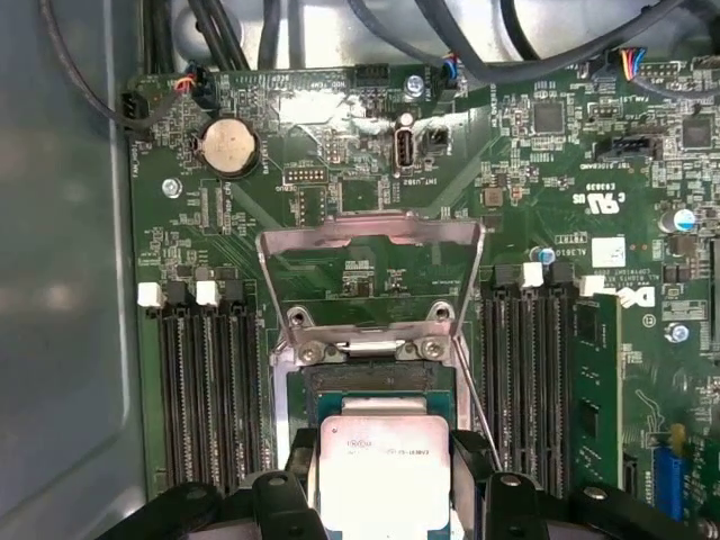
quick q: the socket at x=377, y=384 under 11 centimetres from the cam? no
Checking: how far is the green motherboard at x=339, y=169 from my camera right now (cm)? 17.3 centimetres
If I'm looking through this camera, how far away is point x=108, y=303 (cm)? 16.0 centimetres
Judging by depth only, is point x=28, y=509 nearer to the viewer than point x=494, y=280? yes
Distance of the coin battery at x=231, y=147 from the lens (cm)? 16.7 centimetres
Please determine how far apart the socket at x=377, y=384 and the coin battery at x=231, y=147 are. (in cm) 10.3 centimetres
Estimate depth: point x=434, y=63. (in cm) 15.0 centimetres
